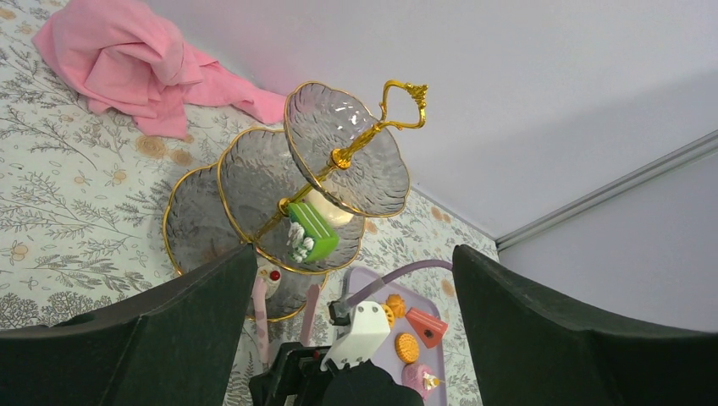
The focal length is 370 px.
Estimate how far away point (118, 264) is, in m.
0.399
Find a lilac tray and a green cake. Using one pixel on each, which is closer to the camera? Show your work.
Lilac tray: at (434, 355), depth: about 65.0 cm
Green cake: at (312, 236), depth: about 39.1 cm
Depths: 39.1 < 65.0
Closer: green cake
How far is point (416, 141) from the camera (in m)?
0.805
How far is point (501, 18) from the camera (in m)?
0.599
